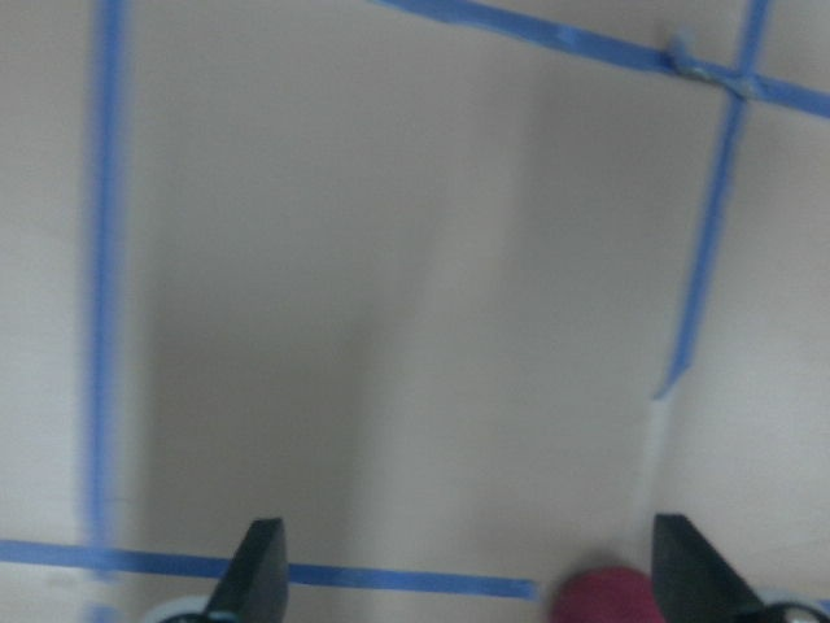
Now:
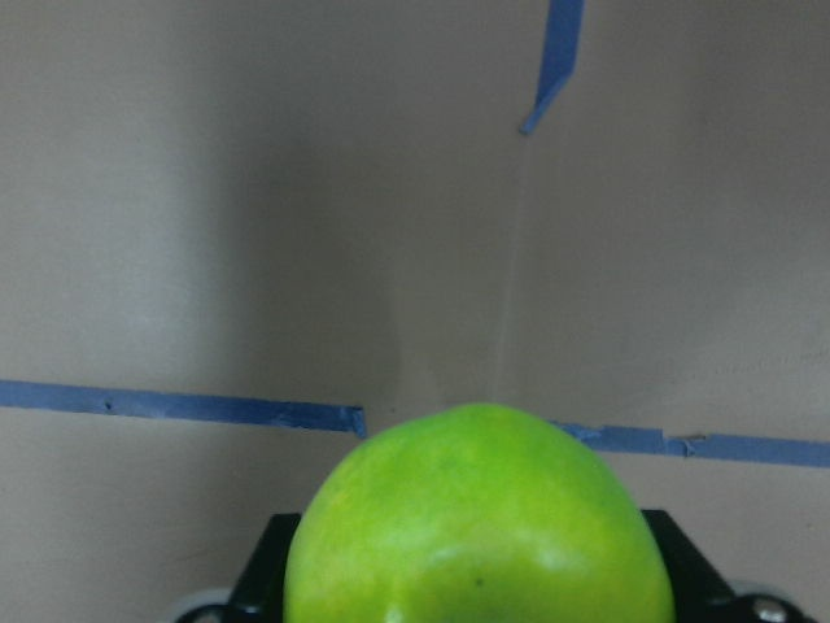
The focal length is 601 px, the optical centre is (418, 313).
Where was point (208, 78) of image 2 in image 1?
[456, 349]
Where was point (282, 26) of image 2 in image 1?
[511, 321]
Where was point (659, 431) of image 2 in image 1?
hidden
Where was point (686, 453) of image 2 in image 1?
hidden
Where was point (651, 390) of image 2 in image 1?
hidden
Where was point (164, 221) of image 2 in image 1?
[405, 440]
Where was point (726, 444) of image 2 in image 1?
hidden
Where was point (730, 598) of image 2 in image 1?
on the gripper
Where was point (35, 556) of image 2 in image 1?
out of view
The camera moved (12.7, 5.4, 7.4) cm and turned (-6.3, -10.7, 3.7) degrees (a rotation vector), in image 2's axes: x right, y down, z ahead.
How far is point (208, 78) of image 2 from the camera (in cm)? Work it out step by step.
Same point in image 1: (456, 349)
Lens distortion: small
Corrected for the turn = (456, 349) rotated by (6.3, 10.7, -3.7) degrees = (572, 276)
Parallax in x = 572 − 208 = 364 px
Pixels from centre = 572 − 418 = 154 px
Depth = (focal length × move right − pixels from centre × move ahead) / parallax = (601 × 12.7 − 154 × 7.4) / 364 = (7632.7 − 1139.6) / 364 = 6493.1 / 364 = 17.8 cm
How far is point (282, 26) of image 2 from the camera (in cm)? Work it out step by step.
Same point in image 1: (511, 321)
Lens distortion: small
Corrected for the turn = (511, 321) rotated by (6.3, 10.7, -3.7) degrees = (630, 243)
Parallax in x = 630 − 282 = 348 px
Pixels from centre = 630 − 418 = 212 px
Depth = (focal length × move right − pixels from centre × move ahead) / parallax = (601 × 12.7 − 212 × 7.4) / 348 = (7632.7 − 1568.8) / 348 = 6063.9 / 348 = 17.4 cm
